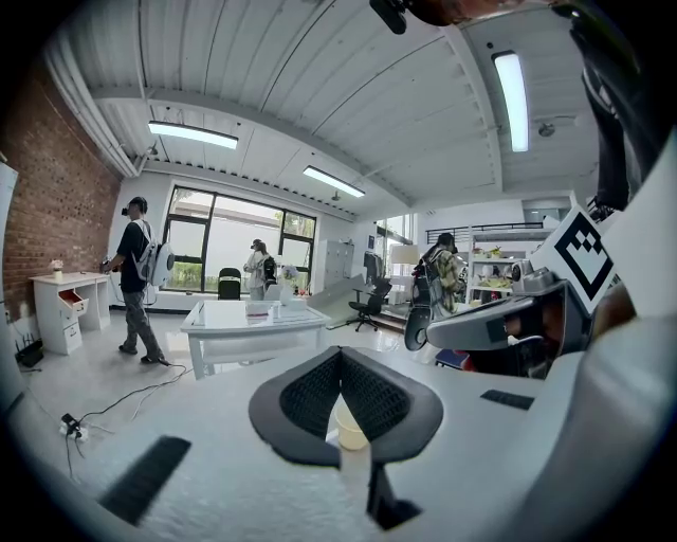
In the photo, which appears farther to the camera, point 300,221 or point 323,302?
point 300,221

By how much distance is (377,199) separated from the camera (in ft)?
12.108

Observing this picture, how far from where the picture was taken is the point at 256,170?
2666 mm

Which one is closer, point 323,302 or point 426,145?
point 426,145

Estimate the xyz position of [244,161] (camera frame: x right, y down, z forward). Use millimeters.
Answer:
(-1688, -1911, 2329)

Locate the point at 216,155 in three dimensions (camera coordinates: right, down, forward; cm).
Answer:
(-211.3, -194.5, 202.1)

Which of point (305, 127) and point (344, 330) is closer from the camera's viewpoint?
point (305, 127)

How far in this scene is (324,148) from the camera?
75.90 inches

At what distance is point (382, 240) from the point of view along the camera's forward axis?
6158mm

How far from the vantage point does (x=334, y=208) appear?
4423 millimetres

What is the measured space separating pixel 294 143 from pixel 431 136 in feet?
5.815

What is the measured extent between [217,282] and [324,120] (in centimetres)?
359.6

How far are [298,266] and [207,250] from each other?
225.5cm

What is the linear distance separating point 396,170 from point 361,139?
942 millimetres

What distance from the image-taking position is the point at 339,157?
2102 millimetres

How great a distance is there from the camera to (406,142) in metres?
1.771

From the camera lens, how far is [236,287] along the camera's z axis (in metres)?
2.882
